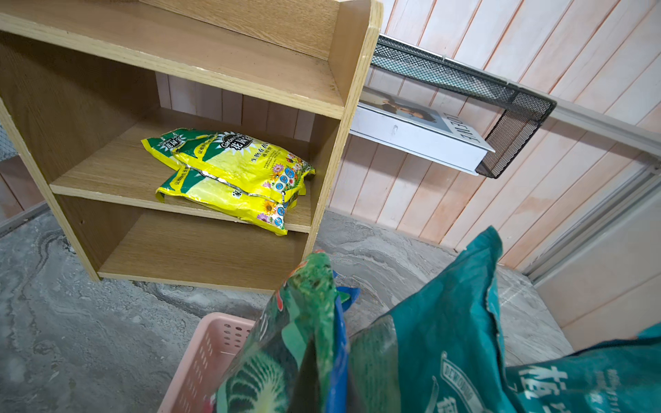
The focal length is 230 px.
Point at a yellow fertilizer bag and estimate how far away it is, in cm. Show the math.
Pixel: (244, 161)
Edge pixels: (186, 141), (303, 184)
Span in pixels = √((303 - 186)² + (184 - 141)²) = 125 px
True span ≈ 14.4 cm
Depth = focal length · true span / span in pixels = 230 · 14.4 / 125 = 26.5 cm
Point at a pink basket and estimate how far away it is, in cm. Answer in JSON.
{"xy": [221, 331], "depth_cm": 30.0}
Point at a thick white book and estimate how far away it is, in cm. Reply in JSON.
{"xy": [405, 125], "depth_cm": 35.0}
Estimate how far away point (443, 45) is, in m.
0.450
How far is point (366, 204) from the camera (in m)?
0.622
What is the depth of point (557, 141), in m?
0.487
